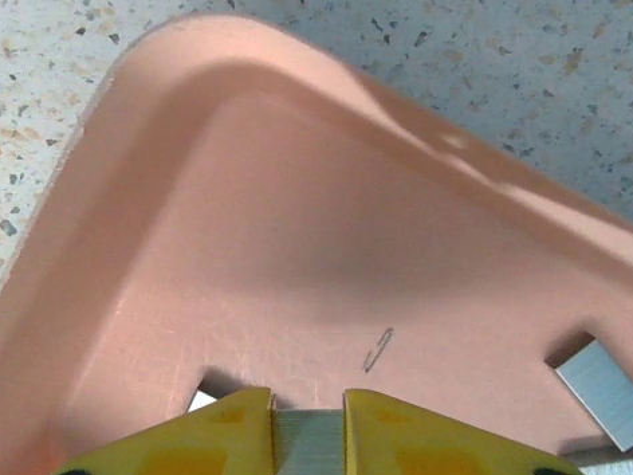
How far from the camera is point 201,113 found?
0.123 meters

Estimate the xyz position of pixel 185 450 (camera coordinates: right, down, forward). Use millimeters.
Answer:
(-18, 28, 71)

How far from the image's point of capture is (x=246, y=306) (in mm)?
131

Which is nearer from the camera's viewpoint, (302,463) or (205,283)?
(302,463)

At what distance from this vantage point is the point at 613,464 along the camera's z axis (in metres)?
0.127

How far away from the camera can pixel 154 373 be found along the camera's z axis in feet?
0.440

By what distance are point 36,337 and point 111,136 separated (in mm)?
45

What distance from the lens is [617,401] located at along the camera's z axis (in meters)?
0.126

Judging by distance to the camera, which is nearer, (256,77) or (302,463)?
(302,463)

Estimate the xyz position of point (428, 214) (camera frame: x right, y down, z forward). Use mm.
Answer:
(26, -6, 125)

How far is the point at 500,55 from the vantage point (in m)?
0.121

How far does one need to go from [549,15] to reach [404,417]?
9.6 centimetres

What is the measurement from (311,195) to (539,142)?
5.5 cm

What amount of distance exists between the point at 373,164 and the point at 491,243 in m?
0.034

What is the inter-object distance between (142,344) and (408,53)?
0.317 ft

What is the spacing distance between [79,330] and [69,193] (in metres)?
0.049

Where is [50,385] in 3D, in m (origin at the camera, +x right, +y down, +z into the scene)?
(-0.064, 0.036, 0.125)

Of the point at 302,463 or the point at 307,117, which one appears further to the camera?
the point at 307,117

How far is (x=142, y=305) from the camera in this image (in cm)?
13.1

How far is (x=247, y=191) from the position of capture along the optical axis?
12.6cm

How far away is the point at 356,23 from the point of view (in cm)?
12.1
